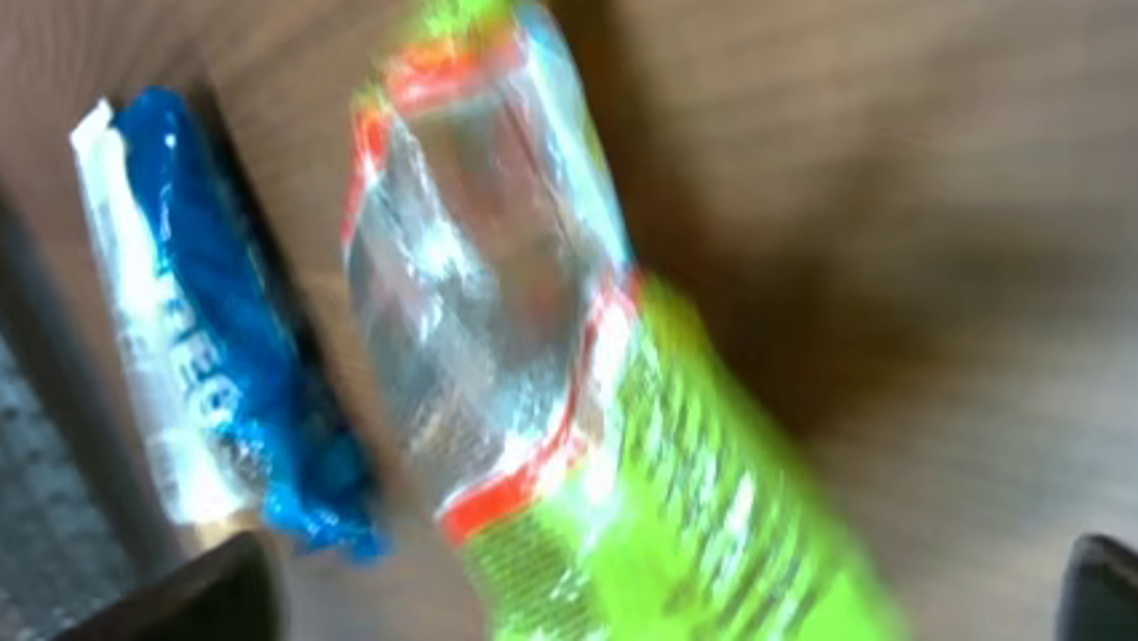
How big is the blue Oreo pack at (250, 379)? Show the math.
Real size ≈ 17.7 cm
Endpoints: (121, 112), (330, 545)
Apparent size = √((330 - 121)² + (545 - 112)²) = 481 px
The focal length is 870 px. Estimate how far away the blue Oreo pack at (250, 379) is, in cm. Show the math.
Distance from the camera = focal length × real size / apparent size = 870 × 17.7 / 481 = 32.0 cm
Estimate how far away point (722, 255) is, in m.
0.18
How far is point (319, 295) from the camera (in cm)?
31.3
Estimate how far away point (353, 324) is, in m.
0.30
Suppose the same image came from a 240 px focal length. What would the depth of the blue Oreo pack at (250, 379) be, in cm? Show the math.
Distance from the camera = focal length × real size / apparent size = 240 × 17.7 / 481 = 8.8 cm
